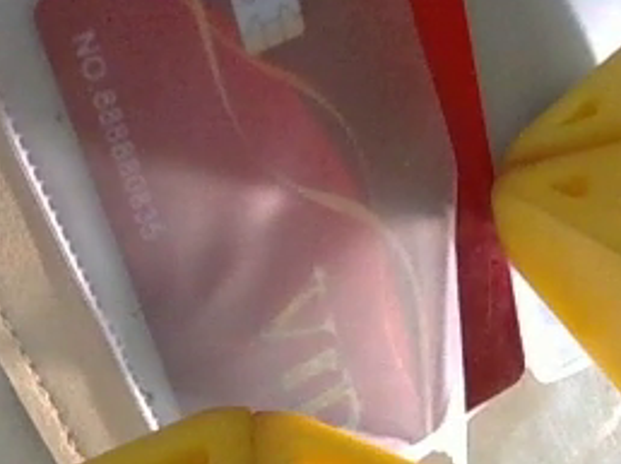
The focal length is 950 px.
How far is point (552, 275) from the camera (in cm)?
12.6
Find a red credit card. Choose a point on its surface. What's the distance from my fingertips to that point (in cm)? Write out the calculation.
Where the fingertips would meet: pixel (252, 461), depth ≈ 9.4 cm
Red credit card: pixel (225, 162), depth ≈ 11.8 cm
Forward = object depth − fingertip depth = 11.8 − 9.4 = 2.4 cm
Right of the fingertips ≈ -0.3 cm
Down from the fingertips ≈ -2.9 cm
Distance = √(forward² + right² + down²) = √(2.4² + (-0.3)² + (-2.9)²) = 3.8 cm
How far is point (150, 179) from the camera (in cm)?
11.5
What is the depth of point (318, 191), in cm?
12.5
